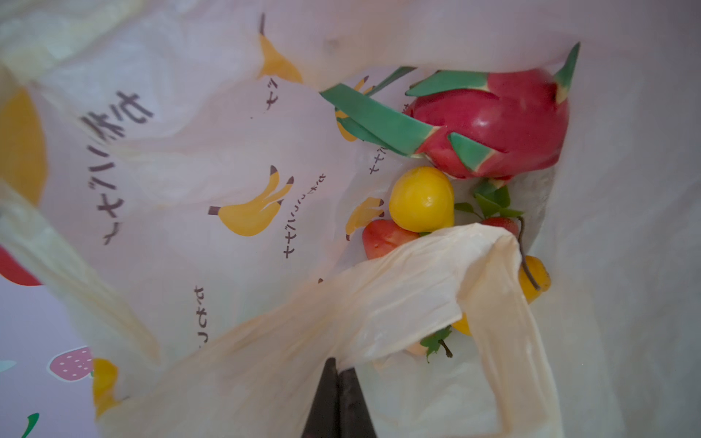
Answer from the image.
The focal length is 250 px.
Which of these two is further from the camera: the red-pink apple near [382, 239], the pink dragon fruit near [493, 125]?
The red-pink apple.

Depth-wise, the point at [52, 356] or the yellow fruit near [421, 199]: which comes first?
The yellow fruit near [421, 199].

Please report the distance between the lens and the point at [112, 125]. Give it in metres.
0.073 m.

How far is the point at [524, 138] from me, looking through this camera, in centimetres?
17.2 cm.

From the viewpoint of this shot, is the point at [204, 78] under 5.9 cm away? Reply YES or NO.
NO.

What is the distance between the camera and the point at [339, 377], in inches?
3.2 in.

